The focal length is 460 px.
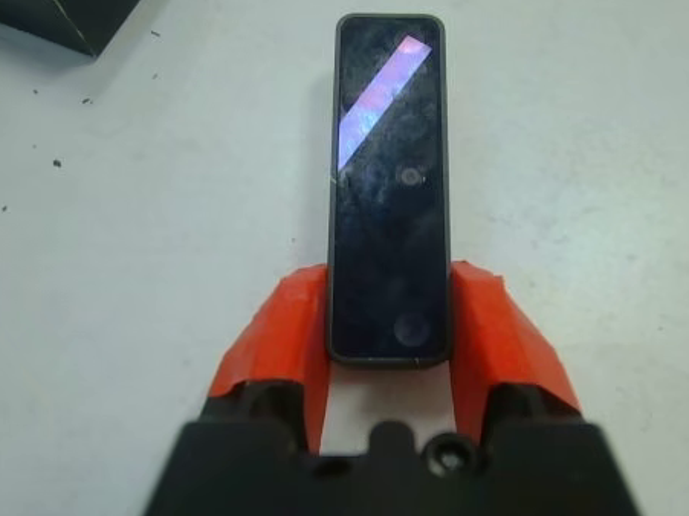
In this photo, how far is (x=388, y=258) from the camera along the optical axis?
10.2cm

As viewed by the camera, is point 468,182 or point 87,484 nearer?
point 87,484

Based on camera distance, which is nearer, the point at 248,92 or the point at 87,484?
the point at 87,484

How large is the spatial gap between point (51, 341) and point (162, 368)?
0.091 ft

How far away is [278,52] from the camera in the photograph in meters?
0.139

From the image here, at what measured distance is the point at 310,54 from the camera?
13.9 centimetres

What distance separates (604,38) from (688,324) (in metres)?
0.087

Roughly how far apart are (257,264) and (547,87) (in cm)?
9.5

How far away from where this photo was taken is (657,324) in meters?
0.107

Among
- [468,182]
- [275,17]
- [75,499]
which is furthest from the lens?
[275,17]

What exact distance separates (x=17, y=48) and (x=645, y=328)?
7.39 inches

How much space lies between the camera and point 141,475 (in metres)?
0.101

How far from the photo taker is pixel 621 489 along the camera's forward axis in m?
0.048

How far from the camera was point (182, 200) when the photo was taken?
124 millimetres

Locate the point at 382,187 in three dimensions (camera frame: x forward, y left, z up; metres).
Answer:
(0.107, -0.009, 0.016)

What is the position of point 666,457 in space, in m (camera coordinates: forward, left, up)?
(0.096, -0.075, -0.046)

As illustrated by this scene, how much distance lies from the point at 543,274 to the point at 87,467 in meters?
0.117

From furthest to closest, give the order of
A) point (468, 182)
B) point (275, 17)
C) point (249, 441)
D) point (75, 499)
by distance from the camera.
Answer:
point (275, 17) > point (468, 182) > point (75, 499) > point (249, 441)

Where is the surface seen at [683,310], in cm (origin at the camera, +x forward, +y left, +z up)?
(10.8, -8.6, -1.3)

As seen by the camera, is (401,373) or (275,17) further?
(275,17)

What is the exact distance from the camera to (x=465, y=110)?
0.131 m

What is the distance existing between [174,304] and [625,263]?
114 mm

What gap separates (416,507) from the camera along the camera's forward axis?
0.047 metres
